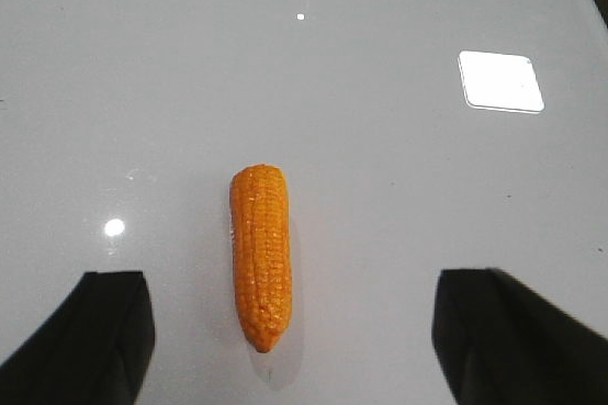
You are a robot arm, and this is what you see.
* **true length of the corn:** 13.2 cm
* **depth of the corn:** 38.7 cm
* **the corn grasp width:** 3.7 cm
